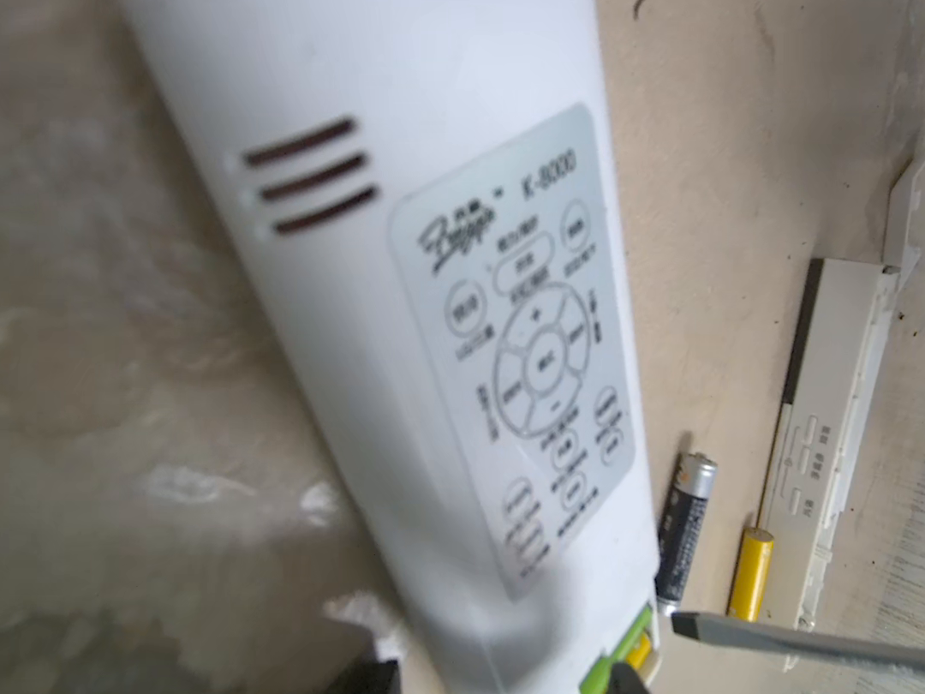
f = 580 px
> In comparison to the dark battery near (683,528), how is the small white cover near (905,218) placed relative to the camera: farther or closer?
Farther.
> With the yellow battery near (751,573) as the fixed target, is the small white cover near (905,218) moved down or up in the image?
Down.
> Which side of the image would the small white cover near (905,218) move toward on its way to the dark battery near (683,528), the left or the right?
Left.
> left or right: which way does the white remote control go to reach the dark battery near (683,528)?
Right.
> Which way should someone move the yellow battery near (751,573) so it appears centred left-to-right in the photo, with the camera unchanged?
Left.
